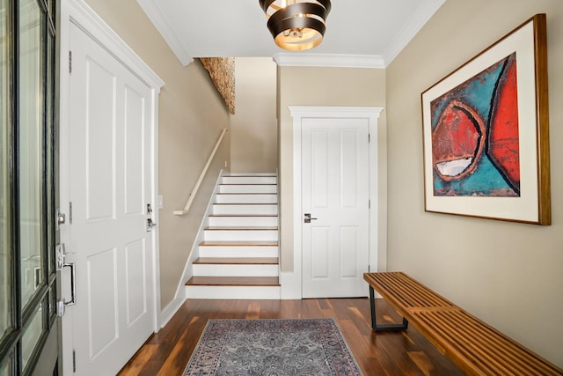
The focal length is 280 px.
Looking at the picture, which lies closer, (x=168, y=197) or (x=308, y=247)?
(x=168, y=197)

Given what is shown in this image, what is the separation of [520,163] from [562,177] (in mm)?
185

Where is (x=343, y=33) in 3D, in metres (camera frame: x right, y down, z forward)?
(0.57, -1.42, 2.59)

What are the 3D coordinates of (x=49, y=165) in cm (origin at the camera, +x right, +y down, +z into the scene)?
(-88, -8, 106)

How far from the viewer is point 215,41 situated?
2.75m

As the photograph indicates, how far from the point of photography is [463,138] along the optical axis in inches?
69.9

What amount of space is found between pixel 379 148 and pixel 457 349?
2.17 meters

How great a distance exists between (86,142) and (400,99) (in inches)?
102

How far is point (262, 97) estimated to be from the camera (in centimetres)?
601

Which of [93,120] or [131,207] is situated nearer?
[93,120]

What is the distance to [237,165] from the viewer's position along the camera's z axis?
6.01 metres

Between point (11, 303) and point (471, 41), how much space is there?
96.4 inches

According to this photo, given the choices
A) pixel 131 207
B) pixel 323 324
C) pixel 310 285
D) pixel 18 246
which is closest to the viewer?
pixel 18 246

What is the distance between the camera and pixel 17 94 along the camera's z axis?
74cm

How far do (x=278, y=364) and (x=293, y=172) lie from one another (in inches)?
71.7

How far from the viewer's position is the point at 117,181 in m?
1.82

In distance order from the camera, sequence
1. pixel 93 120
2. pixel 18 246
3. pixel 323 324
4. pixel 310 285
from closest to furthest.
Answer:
pixel 18 246, pixel 93 120, pixel 323 324, pixel 310 285

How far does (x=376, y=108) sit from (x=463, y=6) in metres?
1.30

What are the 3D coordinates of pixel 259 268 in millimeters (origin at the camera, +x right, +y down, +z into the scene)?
(-249, 925, 3254)

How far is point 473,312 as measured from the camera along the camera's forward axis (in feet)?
5.72

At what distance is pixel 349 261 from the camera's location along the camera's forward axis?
3113 mm

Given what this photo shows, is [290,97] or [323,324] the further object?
[290,97]

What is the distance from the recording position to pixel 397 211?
2846 mm
